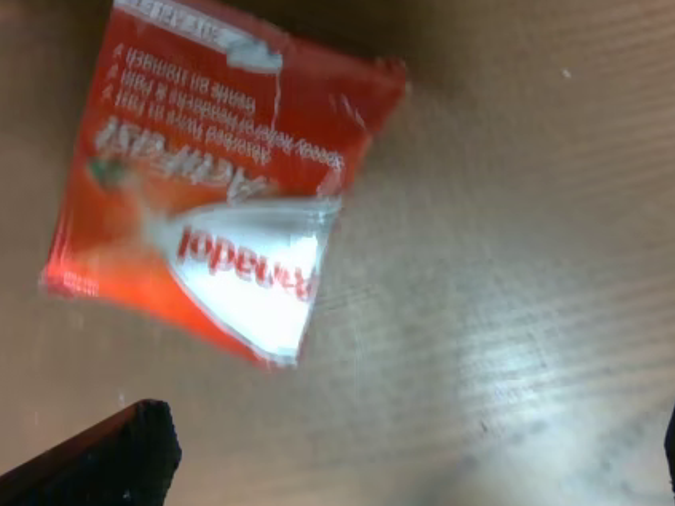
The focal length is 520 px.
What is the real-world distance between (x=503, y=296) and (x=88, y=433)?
5.31 inches

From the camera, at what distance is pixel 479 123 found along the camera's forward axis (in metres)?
0.160

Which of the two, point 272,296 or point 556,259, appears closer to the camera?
point 272,296

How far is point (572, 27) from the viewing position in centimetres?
15.0

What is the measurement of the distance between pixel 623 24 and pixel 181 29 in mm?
128

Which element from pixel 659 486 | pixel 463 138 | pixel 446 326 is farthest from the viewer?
pixel 446 326

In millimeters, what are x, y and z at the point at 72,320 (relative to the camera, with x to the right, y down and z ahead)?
(-86, 22, 184)

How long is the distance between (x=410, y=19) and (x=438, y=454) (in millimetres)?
155

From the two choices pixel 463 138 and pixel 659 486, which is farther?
pixel 463 138

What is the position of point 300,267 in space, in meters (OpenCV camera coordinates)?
(-0.009, 0.004, 0.136)

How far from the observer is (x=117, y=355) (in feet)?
0.617

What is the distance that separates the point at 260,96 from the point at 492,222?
8.7cm

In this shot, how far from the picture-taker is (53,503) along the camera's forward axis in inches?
2.76

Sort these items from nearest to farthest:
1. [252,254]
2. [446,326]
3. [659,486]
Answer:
[659,486], [252,254], [446,326]

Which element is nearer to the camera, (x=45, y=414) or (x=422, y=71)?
(x=422, y=71)

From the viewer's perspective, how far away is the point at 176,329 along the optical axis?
18.5 centimetres

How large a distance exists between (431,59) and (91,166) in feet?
0.320

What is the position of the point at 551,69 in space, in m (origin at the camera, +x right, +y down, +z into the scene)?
(0.067, -0.058, 0.154)

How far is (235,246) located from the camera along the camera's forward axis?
0.447 feet

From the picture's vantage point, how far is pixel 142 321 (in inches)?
7.24

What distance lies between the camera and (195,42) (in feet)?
0.402

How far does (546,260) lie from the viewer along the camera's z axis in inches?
6.81

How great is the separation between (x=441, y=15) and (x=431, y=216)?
0.062 metres
